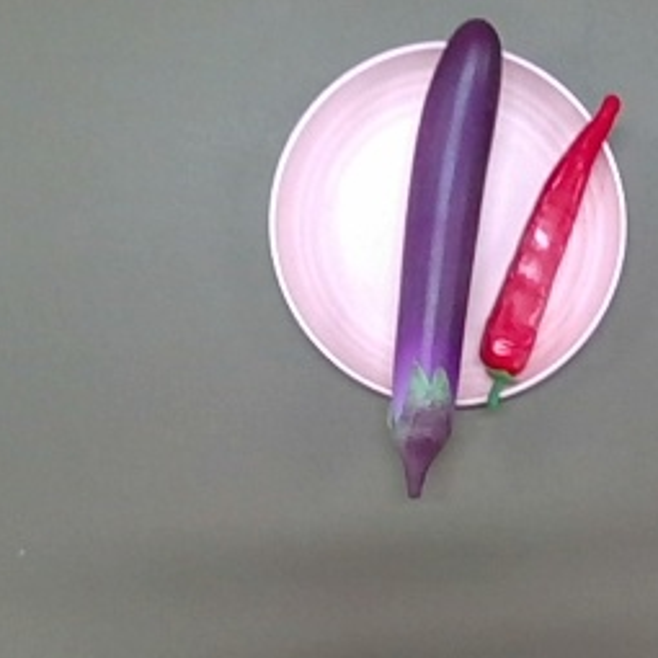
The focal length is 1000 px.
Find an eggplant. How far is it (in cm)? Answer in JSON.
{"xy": [460, 101], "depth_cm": 52.3}
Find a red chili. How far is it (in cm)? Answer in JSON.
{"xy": [519, 310], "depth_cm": 56.0}
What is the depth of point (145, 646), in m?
0.613
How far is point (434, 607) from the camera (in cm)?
61.4
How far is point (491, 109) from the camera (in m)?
0.534
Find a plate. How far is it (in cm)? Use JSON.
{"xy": [347, 161], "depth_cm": 57.3}
